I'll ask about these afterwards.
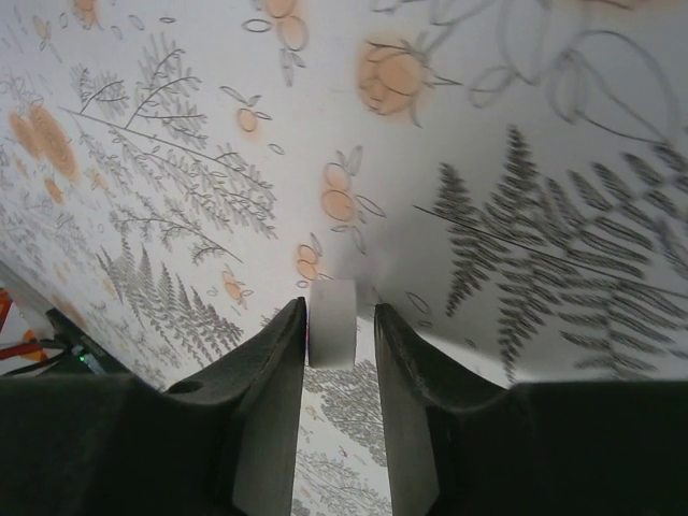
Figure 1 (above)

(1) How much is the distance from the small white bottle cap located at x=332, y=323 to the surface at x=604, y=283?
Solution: Close to 79 millimetres.
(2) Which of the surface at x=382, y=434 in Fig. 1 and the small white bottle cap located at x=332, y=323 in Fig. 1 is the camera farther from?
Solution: Probably the surface at x=382, y=434 in Fig. 1.
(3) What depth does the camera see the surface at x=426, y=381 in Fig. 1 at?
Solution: The surface at x=426, y=381 in Fig. 1 sits about 79 millimetres away.
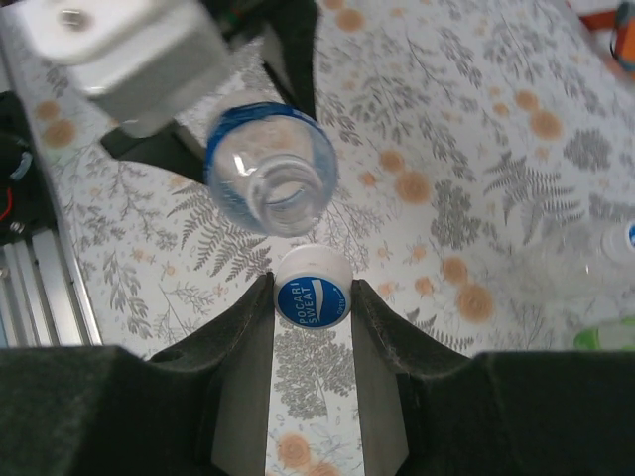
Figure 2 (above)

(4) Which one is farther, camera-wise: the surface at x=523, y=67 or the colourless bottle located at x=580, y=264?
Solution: The surface at x=523, y=67 is deeper.
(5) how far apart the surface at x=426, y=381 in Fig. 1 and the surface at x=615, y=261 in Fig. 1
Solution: About 53 millimetres.
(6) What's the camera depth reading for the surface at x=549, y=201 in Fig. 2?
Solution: Maybe 456 millimetres.
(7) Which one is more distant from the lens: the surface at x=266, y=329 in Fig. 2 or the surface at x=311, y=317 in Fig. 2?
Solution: That's the surface at x=311, y=317 in Fig. 2.
